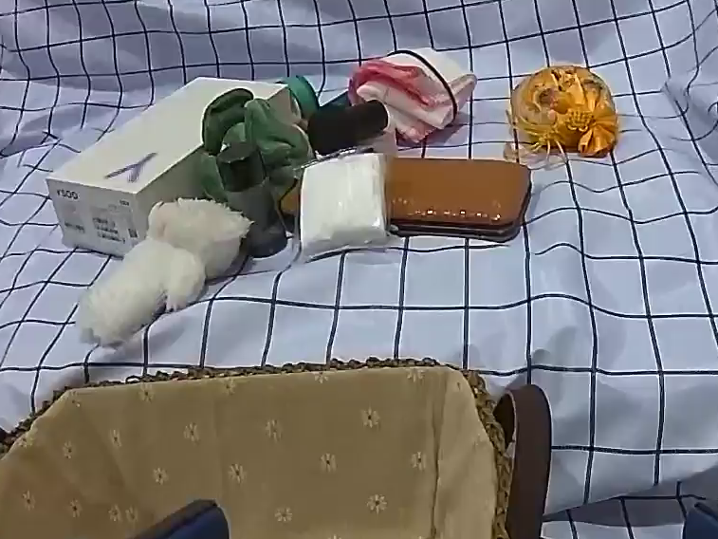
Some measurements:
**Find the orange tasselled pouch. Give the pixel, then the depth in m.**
x=563, y=108, 0.494 meters

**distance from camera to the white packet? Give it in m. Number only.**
0.396

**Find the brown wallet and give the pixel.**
x=459, y=194

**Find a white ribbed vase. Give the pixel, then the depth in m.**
not in the image

